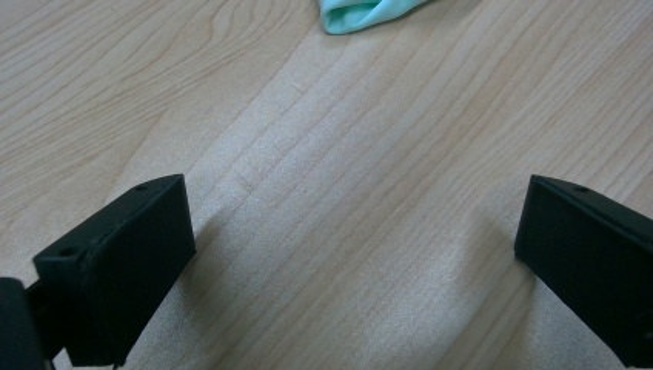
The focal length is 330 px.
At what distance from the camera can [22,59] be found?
0.12 meters

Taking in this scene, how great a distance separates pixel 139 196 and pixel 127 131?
55 millimetres

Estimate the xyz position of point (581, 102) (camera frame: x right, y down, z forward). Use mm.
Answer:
(89, -29, 115)

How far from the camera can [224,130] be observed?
11.0 cm

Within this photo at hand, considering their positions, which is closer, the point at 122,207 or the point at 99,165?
the point at 122,207

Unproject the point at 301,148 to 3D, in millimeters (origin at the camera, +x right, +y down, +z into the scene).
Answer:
(-8, -11, 108)

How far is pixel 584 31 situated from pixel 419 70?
0.07 m

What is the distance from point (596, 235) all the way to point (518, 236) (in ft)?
0.10

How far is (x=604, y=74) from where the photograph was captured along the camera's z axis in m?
0.12

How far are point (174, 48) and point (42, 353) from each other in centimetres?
11.0

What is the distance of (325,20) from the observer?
12.6 centimetres

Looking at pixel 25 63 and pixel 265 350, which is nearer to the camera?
pixel 265 350

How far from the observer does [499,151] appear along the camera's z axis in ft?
0.35

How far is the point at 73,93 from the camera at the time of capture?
0.383 ft

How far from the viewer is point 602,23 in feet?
0.43

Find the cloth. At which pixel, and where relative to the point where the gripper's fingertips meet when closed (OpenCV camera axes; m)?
[362, 14], offset (0.004, -0.071, 0.014)

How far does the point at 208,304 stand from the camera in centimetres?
8.8

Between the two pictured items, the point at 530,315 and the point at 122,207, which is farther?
the point at 530,315
